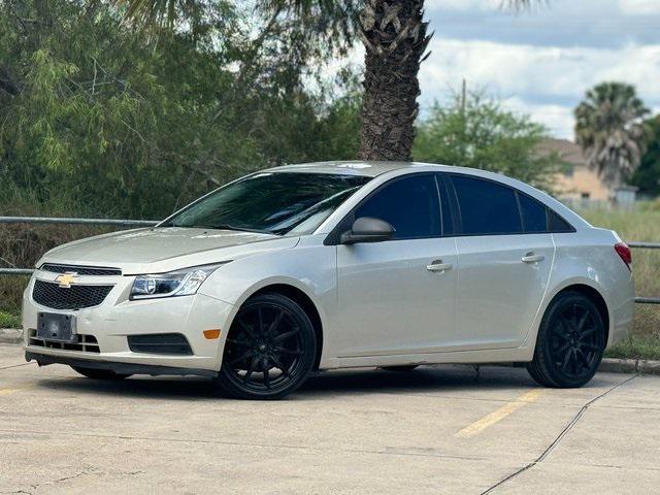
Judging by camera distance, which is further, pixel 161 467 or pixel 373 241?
pixel 373 241

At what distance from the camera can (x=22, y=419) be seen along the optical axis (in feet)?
26.5

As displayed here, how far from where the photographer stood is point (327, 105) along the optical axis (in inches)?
945

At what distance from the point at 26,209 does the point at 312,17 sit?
6979 millimetres

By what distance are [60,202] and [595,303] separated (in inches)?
332

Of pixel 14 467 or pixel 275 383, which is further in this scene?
pixel 275 383

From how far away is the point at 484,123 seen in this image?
53.2m

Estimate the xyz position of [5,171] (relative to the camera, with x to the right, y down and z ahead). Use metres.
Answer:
(-4.33, -1.01, 18.47)

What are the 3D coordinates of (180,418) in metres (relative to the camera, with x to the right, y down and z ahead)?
(-0.90, 1.03, 8.32)

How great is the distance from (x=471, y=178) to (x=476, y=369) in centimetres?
198

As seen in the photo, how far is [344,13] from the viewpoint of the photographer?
20625 millimetres

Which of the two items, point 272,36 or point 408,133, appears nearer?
point 408,133

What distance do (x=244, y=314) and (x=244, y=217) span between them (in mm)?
1095

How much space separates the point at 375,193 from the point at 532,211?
156cm

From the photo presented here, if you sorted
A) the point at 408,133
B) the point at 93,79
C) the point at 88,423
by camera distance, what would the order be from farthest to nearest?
the point at 93,79 > the point at 408,133 > the point at 88,423

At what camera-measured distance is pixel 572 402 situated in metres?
9.93

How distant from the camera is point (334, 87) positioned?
2388 centimetres

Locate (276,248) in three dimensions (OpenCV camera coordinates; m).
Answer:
(-0.35, 0.00, 9.20)

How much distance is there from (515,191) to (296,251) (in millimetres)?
2376

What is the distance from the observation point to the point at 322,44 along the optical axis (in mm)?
23000

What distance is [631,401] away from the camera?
10109mm

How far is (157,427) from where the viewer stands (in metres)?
7.95

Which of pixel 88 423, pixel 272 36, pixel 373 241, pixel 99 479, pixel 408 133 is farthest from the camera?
pixel 272 36
